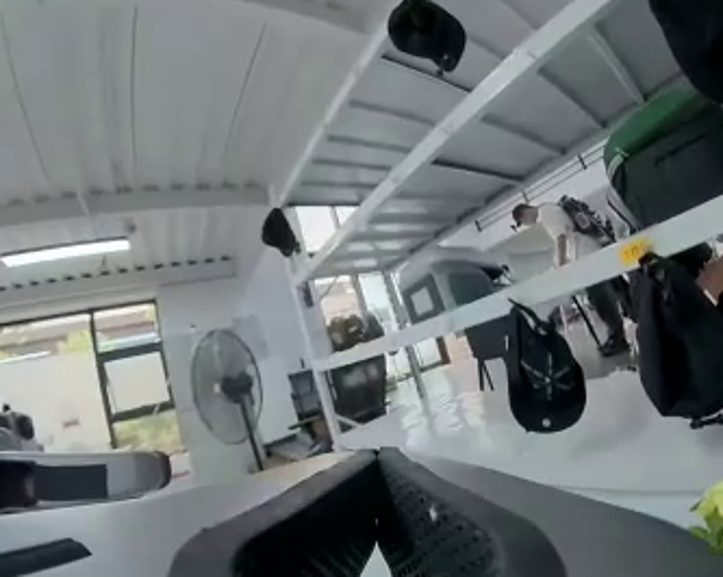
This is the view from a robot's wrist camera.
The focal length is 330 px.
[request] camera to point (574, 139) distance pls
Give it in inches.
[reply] 36 inches
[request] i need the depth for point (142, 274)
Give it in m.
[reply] 4.00 meters
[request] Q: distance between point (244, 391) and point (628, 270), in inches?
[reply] 88 inches
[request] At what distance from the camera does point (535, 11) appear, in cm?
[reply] 82 centimeters
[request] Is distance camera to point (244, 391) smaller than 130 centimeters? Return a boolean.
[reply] false
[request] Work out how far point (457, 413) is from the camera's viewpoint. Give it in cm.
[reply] 128 centimeters
